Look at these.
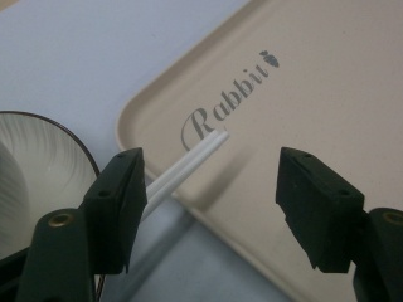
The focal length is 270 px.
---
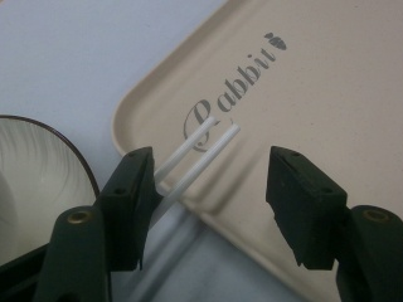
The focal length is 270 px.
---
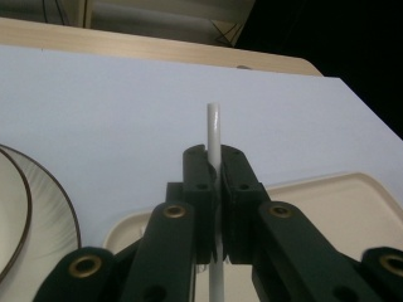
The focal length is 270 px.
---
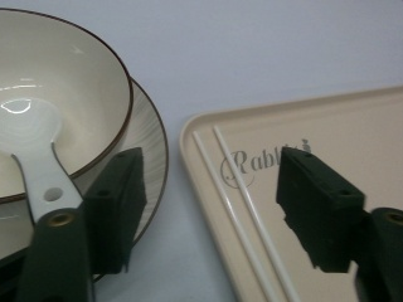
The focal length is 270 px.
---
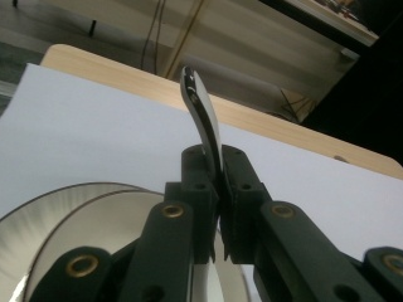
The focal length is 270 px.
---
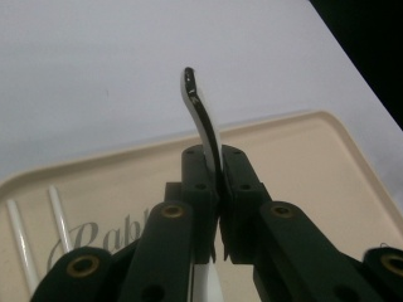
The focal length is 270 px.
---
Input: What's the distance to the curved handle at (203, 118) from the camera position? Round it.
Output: 9 cm, roughly.
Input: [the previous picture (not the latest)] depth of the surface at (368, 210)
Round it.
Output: 44 cm from the camera.
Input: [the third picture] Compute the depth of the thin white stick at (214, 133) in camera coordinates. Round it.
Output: Roughly 10 cm from the viewpoint.
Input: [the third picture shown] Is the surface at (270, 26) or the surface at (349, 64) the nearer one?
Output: I'd say the surface at (349, 64).
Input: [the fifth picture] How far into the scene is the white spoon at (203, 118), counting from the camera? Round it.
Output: It's roughly 9 cm from the lens.
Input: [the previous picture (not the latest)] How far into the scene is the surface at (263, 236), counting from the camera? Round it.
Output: 7 cm.
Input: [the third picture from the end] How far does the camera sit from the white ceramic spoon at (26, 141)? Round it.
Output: It's roughly 16 cm from the lens.
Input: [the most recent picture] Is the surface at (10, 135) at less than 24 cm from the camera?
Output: yes
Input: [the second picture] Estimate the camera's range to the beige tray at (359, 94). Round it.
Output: I'd estimate 16 cm.
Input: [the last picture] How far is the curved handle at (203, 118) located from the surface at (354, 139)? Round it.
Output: ~36 cm
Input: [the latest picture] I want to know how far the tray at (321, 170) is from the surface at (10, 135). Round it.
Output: It comes to 29 cm.
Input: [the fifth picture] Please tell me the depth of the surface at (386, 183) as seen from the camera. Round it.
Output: That's 54 cm.
